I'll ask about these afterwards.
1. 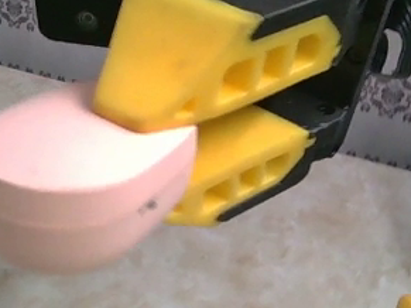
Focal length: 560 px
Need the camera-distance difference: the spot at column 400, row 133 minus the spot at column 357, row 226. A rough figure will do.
The depth offset of the spot at column 400, row 133 relative to the spot at column 357, row 226 is 182 mm.
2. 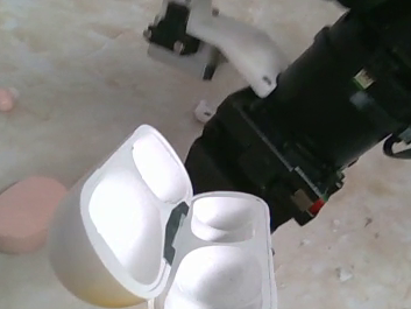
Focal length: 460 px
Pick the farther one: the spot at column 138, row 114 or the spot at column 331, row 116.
Out of the spot at column 138, row 114 and the spot at column 331, row 116, the one further from the camera is the spot at column 138, row 114.
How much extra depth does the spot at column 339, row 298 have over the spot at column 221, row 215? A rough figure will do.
The difference in camera distance, the spot at column 339, row 298 minus the spot at column 221, row 215, is 264 mm.
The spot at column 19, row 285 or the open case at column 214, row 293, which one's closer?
In this photo, of the open case at column 214, row 293 and the spot at column 19, row 285, the one closer to the camera is the open case at column 214, row 293.
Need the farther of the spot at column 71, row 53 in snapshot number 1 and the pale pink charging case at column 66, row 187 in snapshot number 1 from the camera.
Checking the spot at column 71, row 53 in snapshot number 1 against the pale pink charging case at column 66, row 187 in snapshot number 1, the farther from the camera turns out to be the spot at column 71, row 53 in snapshot number 1.
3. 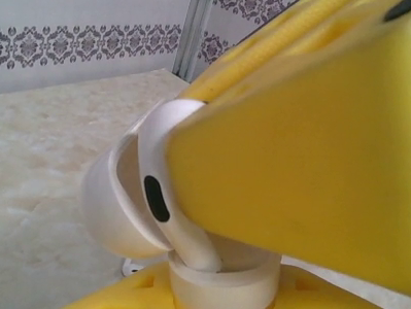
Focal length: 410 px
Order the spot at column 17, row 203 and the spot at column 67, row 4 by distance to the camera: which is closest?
From the camera's viewpoint, the closer of the spot at column 17, row 203 and the spot at column 67, row 4 is the spot at column 17, row 203.
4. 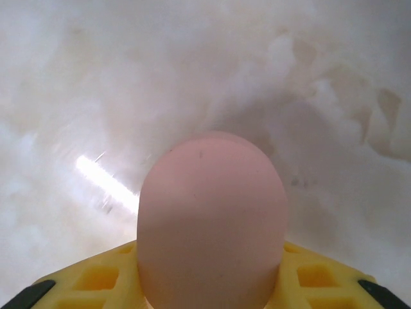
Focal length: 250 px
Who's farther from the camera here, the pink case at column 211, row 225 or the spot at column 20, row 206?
Between the pink case at column 211, row 225 and the spot at column 20, row 206, the more distant from the lens is the spot at column 20, row 206.
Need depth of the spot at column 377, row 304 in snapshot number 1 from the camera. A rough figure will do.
The distance between the lens and the spot at column 377, row 304 in snapshot number 1 is 512 mm.
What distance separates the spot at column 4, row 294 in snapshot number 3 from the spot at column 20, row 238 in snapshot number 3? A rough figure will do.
The Euclidean distance from the spot at column 4, row 294 in snapshot number 3 to the spot at column 20, row 238 in snapshot number 3 measures 70 mm.
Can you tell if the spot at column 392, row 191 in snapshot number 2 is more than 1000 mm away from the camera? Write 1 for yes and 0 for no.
0
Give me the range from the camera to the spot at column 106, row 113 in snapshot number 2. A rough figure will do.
From the lens, the spot at column 106, row 113 in snapshot number 2 is about 428 mm away.
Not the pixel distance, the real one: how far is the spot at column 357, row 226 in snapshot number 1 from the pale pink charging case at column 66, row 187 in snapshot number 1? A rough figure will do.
Measured in 3D, the distance from the spot at column 357, row 226 in snapshot number 1 to the pale pink charging case at column 66, row 187 in snapshot number 1 is 550 mm.
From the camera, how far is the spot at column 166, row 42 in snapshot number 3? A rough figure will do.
The camera sees the spot at column 166, row 42 in snapshot number 3 at a depth of 929 mm.
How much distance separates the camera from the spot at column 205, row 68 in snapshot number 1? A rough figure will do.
Measured from the camera, the spot at column 205, row 68 in snapshot number 1 is 121 mm away.
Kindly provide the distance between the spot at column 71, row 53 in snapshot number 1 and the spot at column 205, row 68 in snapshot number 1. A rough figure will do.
The 3D distance between the spot at column 71, row 53 in snapshot number 1 and the spot at column 205, row 68 in snapshot number 1 comes to 804 mm.
